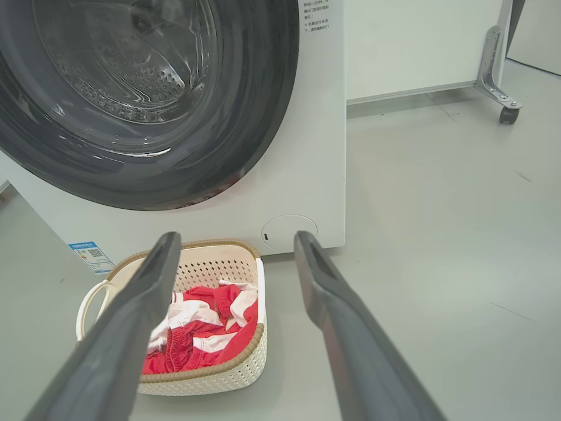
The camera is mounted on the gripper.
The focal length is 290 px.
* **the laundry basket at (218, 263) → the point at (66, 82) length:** 397 mm
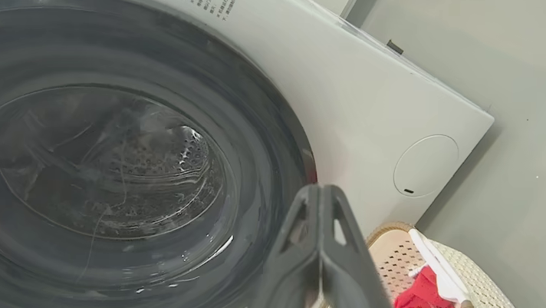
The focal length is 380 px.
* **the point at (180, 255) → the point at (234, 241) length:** 100 mm
